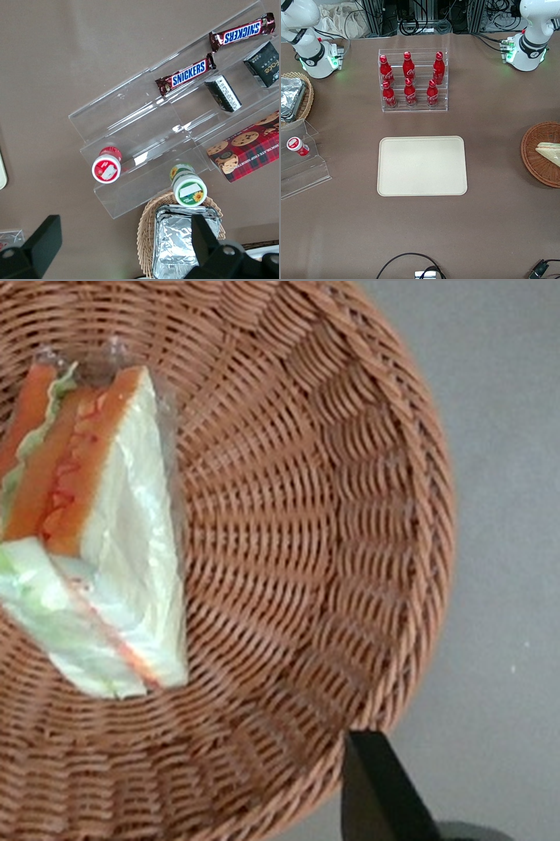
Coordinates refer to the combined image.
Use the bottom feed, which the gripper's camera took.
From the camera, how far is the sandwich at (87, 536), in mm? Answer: 234
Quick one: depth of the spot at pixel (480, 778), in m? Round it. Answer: 0.43
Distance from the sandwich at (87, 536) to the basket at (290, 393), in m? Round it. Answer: 0.15
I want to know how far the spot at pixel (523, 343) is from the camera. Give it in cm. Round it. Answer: 37
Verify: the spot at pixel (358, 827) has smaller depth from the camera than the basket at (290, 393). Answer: yes
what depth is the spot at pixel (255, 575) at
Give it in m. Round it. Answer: 0.37
